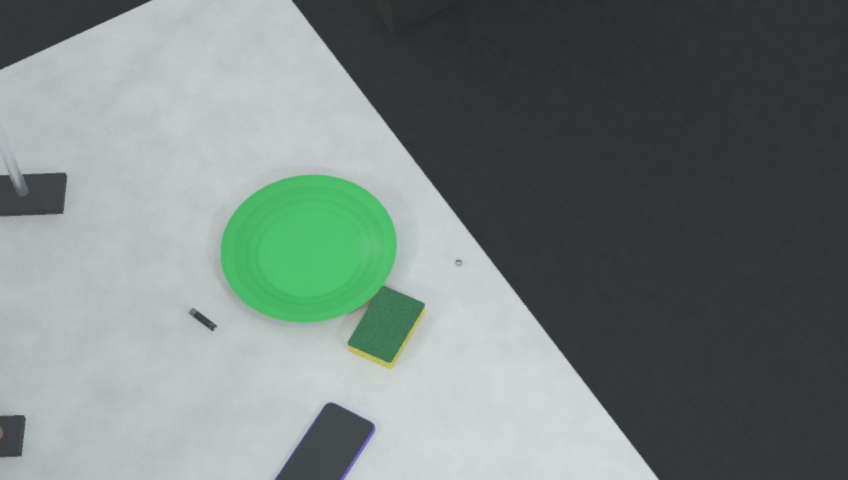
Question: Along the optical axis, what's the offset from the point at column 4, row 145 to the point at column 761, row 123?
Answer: 1.10 meters.

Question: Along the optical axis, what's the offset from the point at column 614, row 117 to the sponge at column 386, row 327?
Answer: -1.16 meters.

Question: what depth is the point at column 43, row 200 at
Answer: 2.36 meters.

